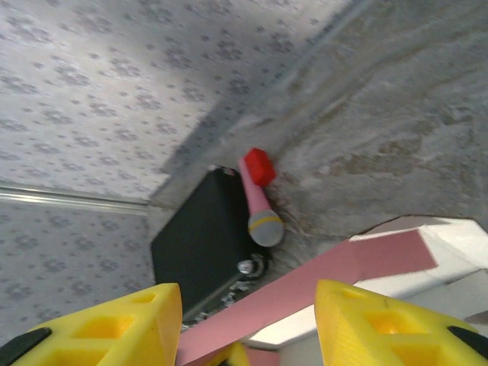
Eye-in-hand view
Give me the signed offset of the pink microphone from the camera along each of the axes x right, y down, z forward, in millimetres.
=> 29, 61, 440
